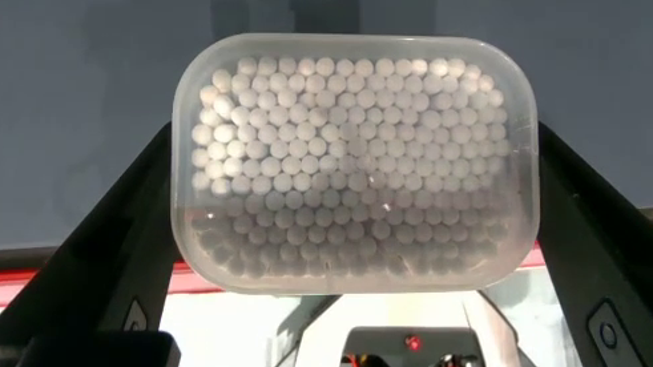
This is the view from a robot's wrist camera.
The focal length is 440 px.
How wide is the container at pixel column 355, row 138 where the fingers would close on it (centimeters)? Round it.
6cm wide.
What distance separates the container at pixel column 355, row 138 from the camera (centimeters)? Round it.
Looks like 11cm.
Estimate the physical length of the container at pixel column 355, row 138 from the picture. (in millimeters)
It's 89mm long.
